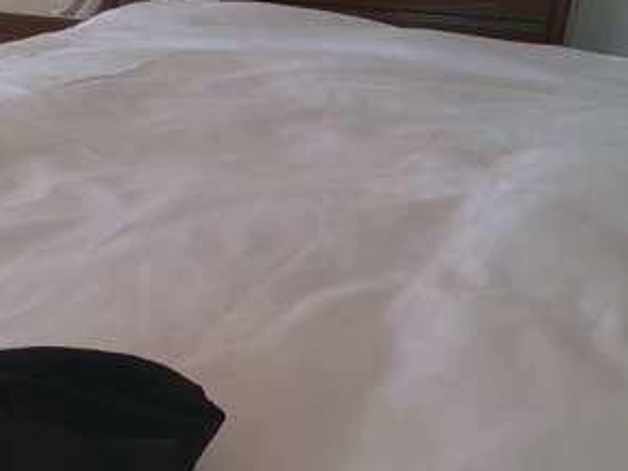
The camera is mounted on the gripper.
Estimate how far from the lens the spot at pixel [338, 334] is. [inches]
14.8 inches
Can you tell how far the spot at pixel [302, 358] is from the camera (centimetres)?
35.3 centimetres
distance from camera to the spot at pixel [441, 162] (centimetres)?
62.2 centimetres
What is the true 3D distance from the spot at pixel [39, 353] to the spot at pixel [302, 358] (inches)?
5.2 inches
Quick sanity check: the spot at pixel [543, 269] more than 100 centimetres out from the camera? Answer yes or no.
no
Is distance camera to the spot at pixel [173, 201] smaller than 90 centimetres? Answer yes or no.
yes
